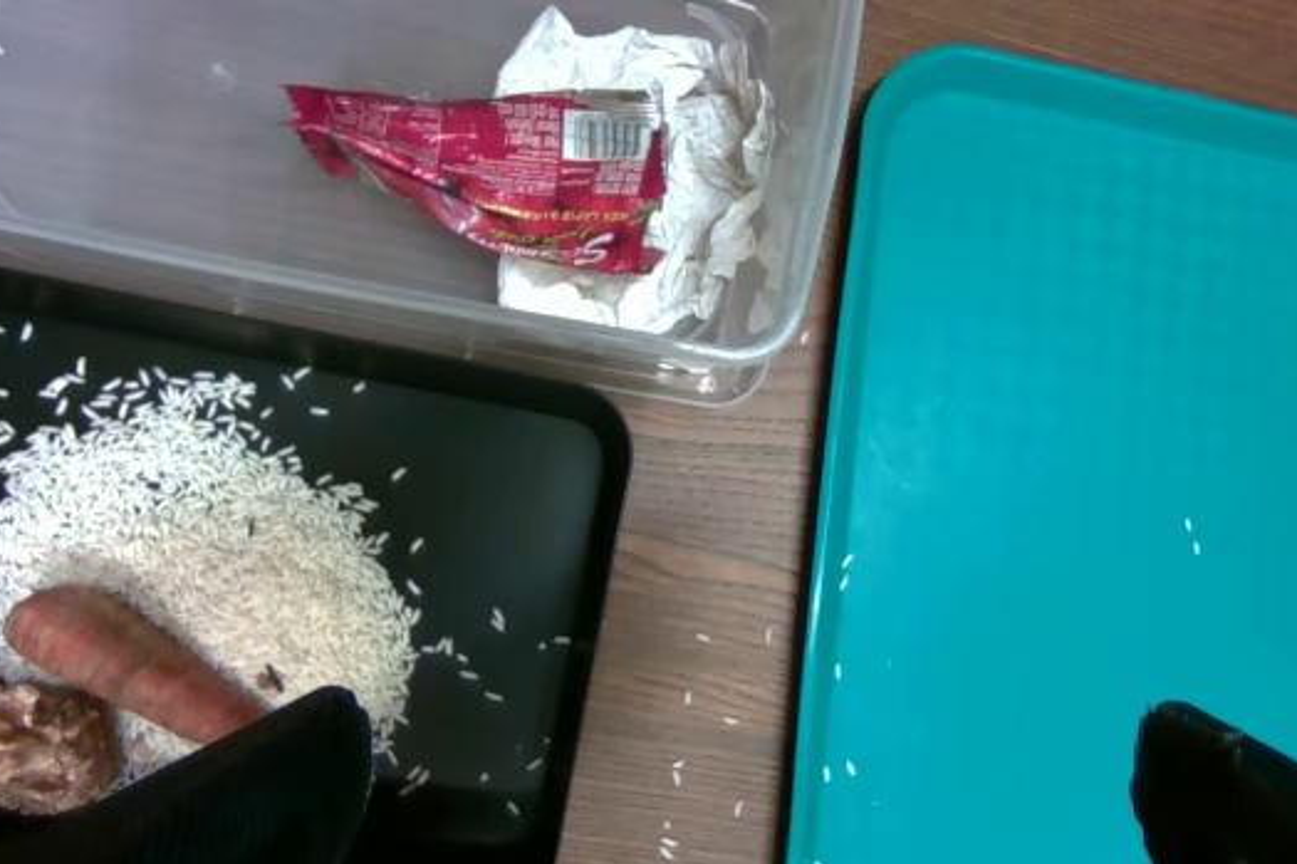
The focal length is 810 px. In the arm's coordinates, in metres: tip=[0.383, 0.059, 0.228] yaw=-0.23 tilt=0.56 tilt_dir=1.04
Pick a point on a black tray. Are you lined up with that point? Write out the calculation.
Black tray: at (530, 496)
Spot straight below the gripper: (645, 577)
Offset right in the image: about -0.046 m
Offset up in the image: about 0.032 m
Image right, in the arm's axes = (cos(yaw), sin(yaw)) = (cos(-0.23), sin(-0.23)) = (0.974, -0.228)
Image up, in the arm's axes = (-sin(yaw), cos(yaw)) = (0.228, 0.974)
Move = offset right * image right + offset up * image up = -0.046 * (0.974, -0.228) + 0.032 * (0.228, 0.974) = (-0.038, 0.042) m
Target = tip + move = (0.383, 0.059) + (-0.038, 0.042) = (0.345, 0.101) m
Length of the move = sqrt((-0.038)^2 + 0.042^2) = 0.057 m
Lined up (within 0.02 m)? 0.057 >= 0.02, so no
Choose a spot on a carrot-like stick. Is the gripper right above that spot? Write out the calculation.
Carrot-like stick: at (122, 657)
Spot straight below the gripper: (645, 577)
Offset right in the image: about -0.180 m
Offset up in the image: about -0.025 m
Image right, in the arm's axes = (cos(yaw), sin(yaw)) = (cos(-0.23), sin(-0.23)) = (0.974, -0.228)
Image up, in the arm's axes = (-sin(yaw), cos(yaw)) = (0.228, 0.974)
Move = offset right * image right + offset up * image up = -0.180 * (0.974, -0.228) + (-0.025) * (0.228, 0.974) = (-0.181, 0.017) m
Target = tip + move = (0.383, 0.059) + (-0.181, 0.017) = (0.202, 0.076) m
Length of the move = sqrt((-0.181)^2 + 0.017^2) = 0.182 m
Lined up (within 0.02 m)? 0.182 >= 0.02, so no
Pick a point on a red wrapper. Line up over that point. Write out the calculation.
Red wrapper: at (496, 162)
Spot straight below the gripper: (645, 577)
Offset right in the image: about -0.056 m
Offset up in the image: about 0.147 m
Image right, in the arm's axes = (cos(yaw), sin(yaw)) = (cos(-0.23), sin(-0.23)) = (0.974, -0.228)
Image up, in the arm's axes = (-sin(yaw), cos(yaw)) = (0.228, 0.974)
Move = offset right * image right + offset up * image up = -0.056 * (0.974, -0.228) + 0.147 * (0.228, 0.974) = (-0.021, 0.156) m
Target = tip + move = (0.383, 0.059) + (-0.021, 0.156) = (0.362, 0.215) m
Length of the move = sqrt((-0.021)^2 + 0.156^2) = 0.157 m
Already lined up (within 0.02 m)? 0.157 >= 0.02, so no
